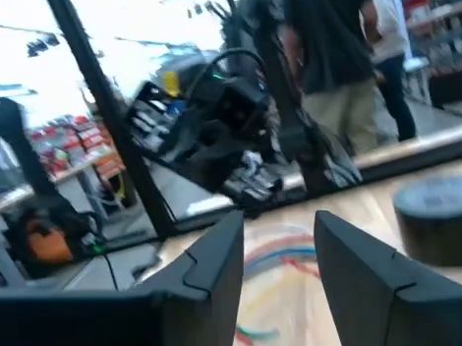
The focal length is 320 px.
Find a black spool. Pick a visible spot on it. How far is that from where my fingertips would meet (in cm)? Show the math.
Where the fingertips would meet: at (282, 221), depth: about 10.9 cm
Black spool: at (443, 204), depth: about 35.6 cm
Ahead = object depth - fingertip depth = 35.6 - 10.9 = 24.7 cm
Right of the fingertips: about 20.7 cm
Down from the fingertips: about 2.4 cm
Distance = sqrt(ahead^2 + right^2 + down^2) = sqrt(24.7^2 + 20.7^2 + 2.4^2) = 32.3 cm
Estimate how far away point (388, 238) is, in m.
0.46
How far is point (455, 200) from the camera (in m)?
0.35
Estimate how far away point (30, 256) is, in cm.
285.3
